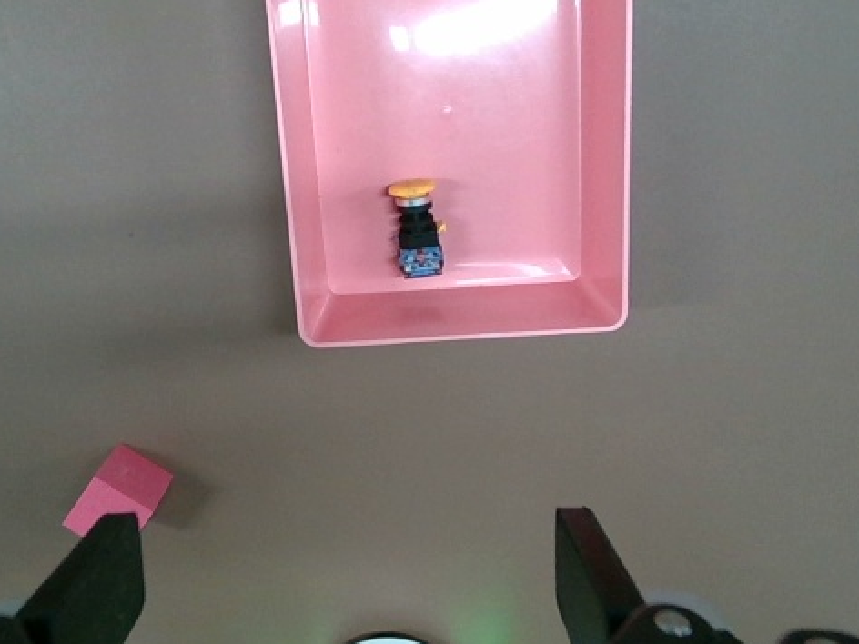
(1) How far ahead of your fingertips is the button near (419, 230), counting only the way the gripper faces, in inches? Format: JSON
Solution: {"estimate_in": 16.3}
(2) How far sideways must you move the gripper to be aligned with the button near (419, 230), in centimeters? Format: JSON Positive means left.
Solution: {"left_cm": -3.4}
